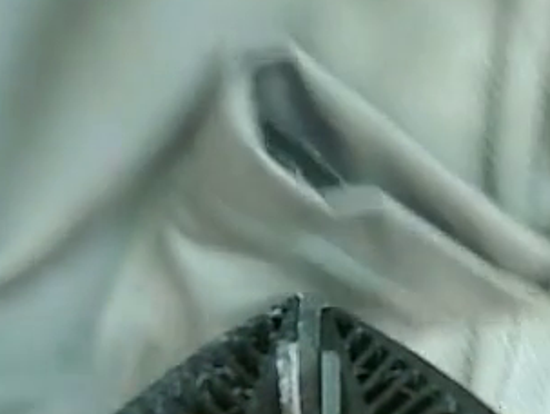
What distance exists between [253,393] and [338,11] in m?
0.06

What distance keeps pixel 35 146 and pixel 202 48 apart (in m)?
0.03

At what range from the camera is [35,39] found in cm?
13.2

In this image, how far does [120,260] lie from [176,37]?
4.3cm

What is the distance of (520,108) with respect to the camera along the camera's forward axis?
0.13 m

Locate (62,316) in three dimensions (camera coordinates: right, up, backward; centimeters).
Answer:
(-3.8, -2.0, -15.4)

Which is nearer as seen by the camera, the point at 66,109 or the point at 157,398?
the point at 157,398

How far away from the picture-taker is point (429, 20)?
0.13 metres

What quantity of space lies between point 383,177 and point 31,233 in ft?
0.20

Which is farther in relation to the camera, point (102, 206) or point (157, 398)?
point (102, 206)

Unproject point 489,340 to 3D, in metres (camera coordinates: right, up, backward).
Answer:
(0.039, -0.024, -0.149)

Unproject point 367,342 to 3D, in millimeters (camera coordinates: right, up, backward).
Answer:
(14, -20, -120)

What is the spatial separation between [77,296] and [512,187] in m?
0.08

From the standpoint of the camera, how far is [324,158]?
5.28 inches

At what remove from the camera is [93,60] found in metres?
0.13

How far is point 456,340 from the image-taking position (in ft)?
0.49

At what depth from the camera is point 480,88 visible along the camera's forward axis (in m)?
0.13

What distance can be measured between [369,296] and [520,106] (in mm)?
41

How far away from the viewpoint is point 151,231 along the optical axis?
0.14 meters

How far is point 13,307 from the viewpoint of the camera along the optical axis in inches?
6.04
